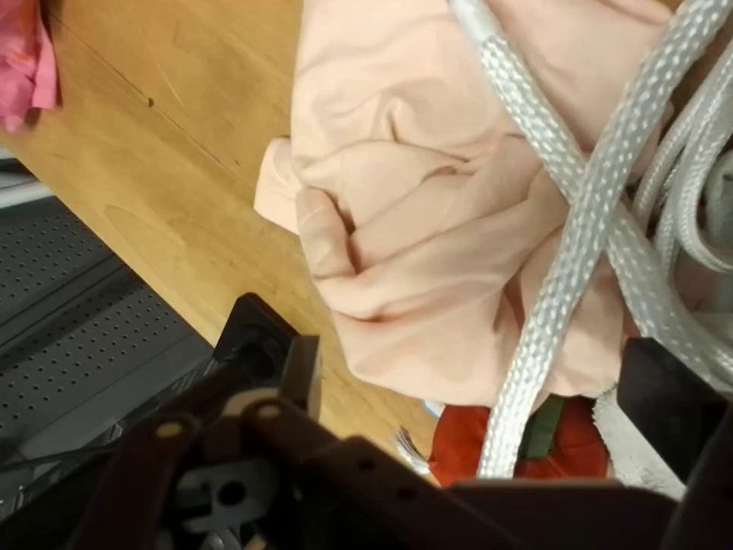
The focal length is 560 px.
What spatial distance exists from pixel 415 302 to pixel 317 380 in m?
0.080

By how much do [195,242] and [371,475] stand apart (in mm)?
350

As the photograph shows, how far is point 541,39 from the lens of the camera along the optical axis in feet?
0.657

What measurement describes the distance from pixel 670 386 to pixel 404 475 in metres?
0.082

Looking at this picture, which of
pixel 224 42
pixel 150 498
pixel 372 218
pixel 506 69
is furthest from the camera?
pixel 224 42

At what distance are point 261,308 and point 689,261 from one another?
271 millimetres

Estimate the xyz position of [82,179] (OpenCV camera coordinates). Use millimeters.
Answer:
(-230, -78, 454)

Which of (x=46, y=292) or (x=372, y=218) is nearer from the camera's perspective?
(x=372, y=218)

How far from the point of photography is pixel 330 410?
0.403m

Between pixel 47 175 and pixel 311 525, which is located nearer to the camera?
pixel 311 525

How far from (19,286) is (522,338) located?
107.3 centimetres

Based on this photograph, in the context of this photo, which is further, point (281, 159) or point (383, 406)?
point (383, 406)

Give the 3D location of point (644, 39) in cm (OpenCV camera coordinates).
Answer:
(9.3, -7.9, 18.8)

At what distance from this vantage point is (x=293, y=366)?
0.444 feet

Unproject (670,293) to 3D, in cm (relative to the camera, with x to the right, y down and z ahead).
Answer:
(9.9, 0.6, 18.2)

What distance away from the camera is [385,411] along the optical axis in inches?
14.73

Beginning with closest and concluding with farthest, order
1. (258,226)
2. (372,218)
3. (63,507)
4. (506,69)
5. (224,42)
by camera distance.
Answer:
(506,69)
(372,218)
(63,507)
(224,42)
(258,226)

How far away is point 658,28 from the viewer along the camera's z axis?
0.187 meters

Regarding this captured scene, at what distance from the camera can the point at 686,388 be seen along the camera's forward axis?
0.425ft

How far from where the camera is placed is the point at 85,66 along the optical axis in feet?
1.306

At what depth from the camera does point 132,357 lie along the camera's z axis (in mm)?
1055

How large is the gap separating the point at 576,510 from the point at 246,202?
0.310 meters

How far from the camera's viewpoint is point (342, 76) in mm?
252
